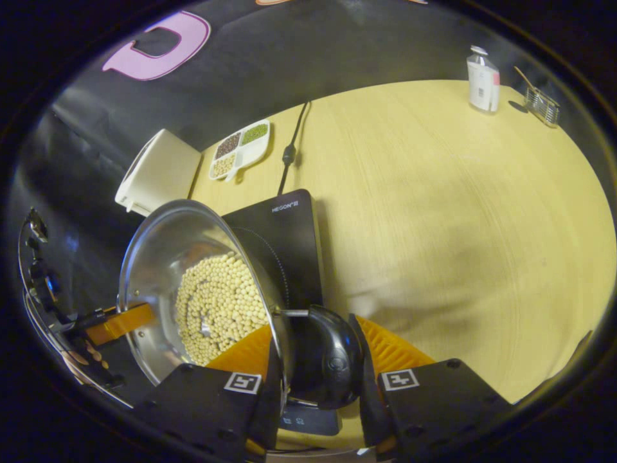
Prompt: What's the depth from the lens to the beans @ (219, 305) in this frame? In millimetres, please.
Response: 196 mm.

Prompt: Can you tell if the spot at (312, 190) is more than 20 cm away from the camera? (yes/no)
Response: Yes.

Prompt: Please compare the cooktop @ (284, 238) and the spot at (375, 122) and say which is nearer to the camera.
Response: The cooktop @ (284, 238).

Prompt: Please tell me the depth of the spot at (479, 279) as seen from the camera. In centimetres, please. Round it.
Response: 17 cm.

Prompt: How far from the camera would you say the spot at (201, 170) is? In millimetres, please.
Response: 477 mm.

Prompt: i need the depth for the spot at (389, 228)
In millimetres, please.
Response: 233 mm.

